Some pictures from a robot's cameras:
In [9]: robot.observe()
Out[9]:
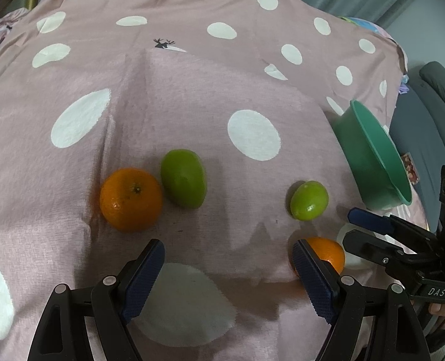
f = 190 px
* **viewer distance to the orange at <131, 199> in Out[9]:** 0.103m
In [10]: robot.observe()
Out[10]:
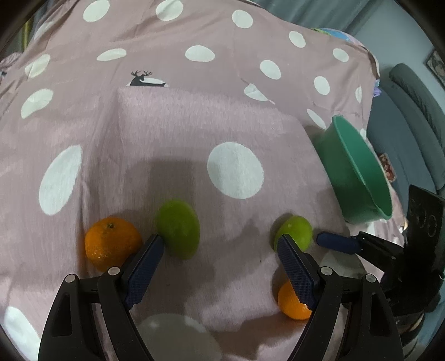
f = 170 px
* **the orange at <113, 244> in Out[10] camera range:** 0.091m
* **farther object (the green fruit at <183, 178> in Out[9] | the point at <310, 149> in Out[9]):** The point at <310, 149> in Out[9]
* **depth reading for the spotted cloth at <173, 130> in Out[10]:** 0.181m
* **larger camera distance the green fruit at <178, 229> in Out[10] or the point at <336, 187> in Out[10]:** The point at <336, 187> in Out[10]
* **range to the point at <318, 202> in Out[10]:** 0.199m
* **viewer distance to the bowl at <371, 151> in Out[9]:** 0.191m
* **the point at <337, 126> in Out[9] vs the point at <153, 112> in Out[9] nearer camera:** The point at <153, 112> in Out[9]
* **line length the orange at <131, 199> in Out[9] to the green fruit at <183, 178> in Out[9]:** 0.040m
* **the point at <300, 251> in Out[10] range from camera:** 0.089m
